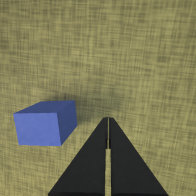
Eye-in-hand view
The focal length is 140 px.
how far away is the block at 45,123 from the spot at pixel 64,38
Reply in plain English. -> Straight-line distance, the spot at pixel 64,38 to the block at 45,123: 12.7 centimeters.
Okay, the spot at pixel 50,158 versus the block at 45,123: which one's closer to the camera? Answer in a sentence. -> In the depth comparison of the spot at pixel 50,158 and the block at 45,123, the closer one is the block at 45,123.
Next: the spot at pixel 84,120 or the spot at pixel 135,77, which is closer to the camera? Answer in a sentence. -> In the depth comparison of the spot at pixel 84,120 and the spot at pixel 135,77, the closer one is the spot at pixel 135,77.
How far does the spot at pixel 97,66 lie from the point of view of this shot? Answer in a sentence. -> The distance from the camera to the spot at pixel 97,66 comes out to 21.5 centimeters.
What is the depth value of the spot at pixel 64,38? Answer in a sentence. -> The spot at pixel 64,38 lies at roughly 21.6 centimeters from the camera.
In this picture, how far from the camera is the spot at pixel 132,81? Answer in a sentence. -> The camera sees the spot at pixel 132,81 at a depth of 21.0 centimeters.
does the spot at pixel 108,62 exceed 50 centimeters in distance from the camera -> No.
